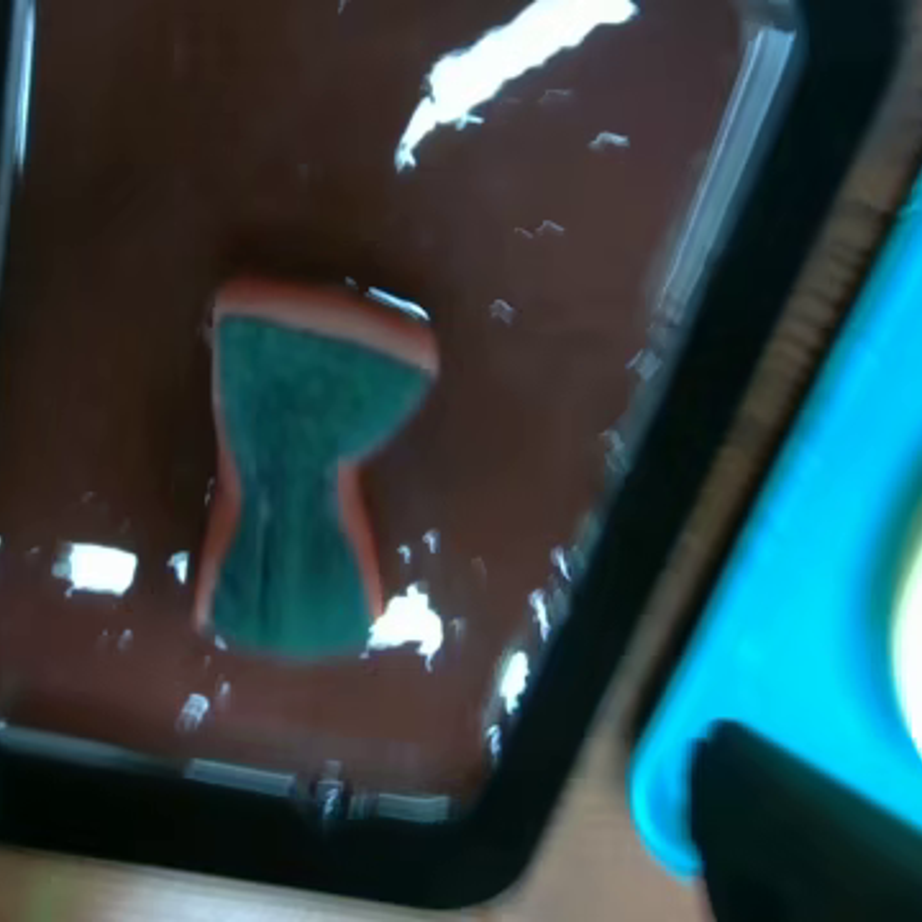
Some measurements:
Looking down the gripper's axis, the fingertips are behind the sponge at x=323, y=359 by 11.1 centimetres.
